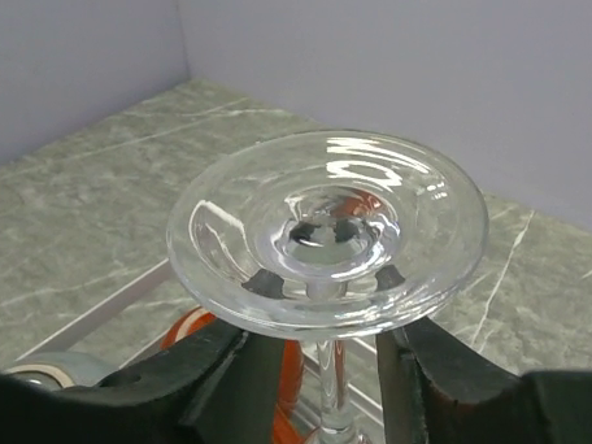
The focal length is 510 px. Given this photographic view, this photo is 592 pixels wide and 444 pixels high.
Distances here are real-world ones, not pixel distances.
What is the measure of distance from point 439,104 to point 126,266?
34.7 cm

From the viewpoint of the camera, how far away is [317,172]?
0.408 ft

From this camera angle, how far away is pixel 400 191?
116mm

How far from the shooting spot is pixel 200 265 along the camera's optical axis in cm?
10.4

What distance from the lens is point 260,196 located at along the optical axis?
0.395ft

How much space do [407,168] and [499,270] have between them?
0.35 metres

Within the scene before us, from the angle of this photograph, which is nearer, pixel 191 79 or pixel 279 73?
pixel 279 73

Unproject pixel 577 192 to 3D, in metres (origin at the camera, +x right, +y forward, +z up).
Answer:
(0.264, 0.454, 0.028)

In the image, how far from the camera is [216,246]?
109 millimetres

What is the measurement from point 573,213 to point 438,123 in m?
0.16

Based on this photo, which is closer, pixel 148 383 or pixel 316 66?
pixel 148 383

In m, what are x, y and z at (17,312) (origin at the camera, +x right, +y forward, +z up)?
(-0.236, 0.456, -0.077)

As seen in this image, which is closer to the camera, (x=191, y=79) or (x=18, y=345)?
(x=18, y=345)

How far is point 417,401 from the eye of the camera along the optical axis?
0.199ft

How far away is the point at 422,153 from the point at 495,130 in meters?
0.40

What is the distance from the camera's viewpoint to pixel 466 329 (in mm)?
392

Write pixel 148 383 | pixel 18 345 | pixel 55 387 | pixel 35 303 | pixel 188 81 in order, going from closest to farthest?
1. pixel 148 383
2. pixel 55 387
3. pixel 18 345
4. pixel 35 303
5. pixel 188 81

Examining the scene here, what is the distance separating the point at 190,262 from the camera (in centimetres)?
10.4

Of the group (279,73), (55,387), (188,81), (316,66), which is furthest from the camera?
(188,81)

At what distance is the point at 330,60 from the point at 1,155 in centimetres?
41.8

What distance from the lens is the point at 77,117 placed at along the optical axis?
0.71m

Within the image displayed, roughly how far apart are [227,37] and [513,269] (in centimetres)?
49.4

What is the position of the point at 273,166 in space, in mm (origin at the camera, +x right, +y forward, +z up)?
(-5, 127, 14)
